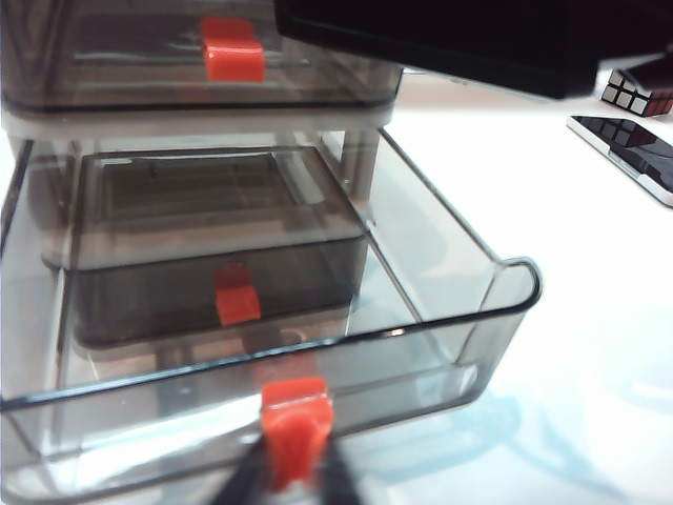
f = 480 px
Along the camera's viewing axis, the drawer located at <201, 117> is 158 millimeters out.
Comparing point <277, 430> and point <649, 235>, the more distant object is point <649, 235>.
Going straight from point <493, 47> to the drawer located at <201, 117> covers 95 millimeters.
